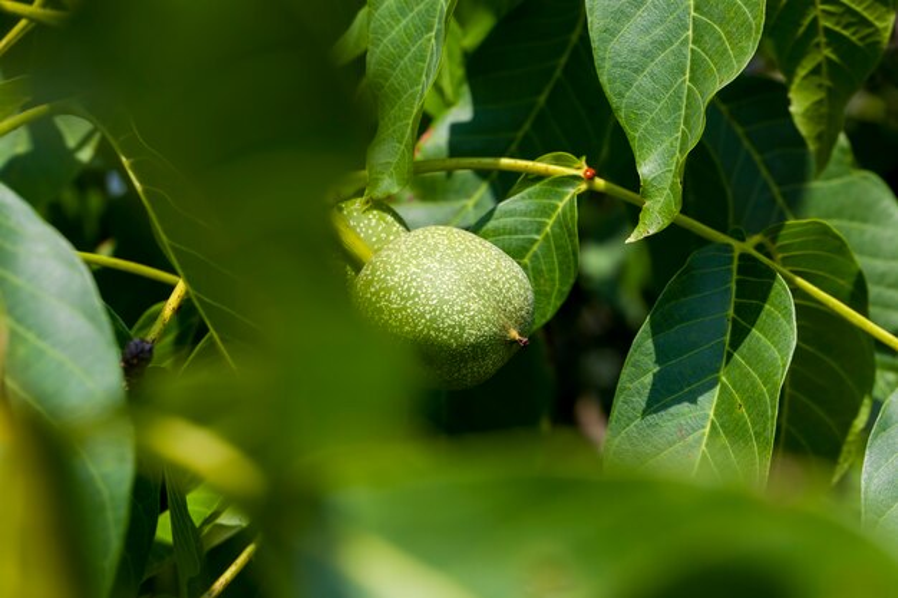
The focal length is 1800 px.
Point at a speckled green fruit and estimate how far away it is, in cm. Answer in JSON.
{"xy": [449, 301], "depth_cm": 46.9}
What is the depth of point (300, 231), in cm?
27.9
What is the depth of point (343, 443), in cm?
28.3
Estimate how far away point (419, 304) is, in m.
0.47
